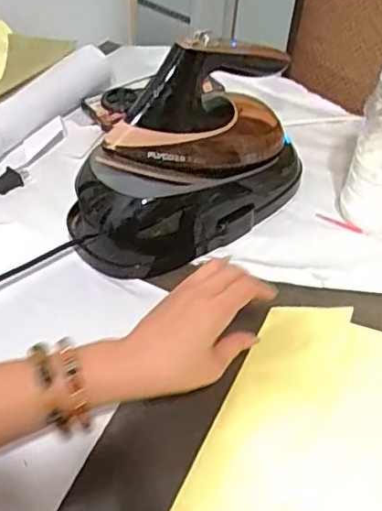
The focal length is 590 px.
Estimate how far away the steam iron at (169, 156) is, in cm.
64.3
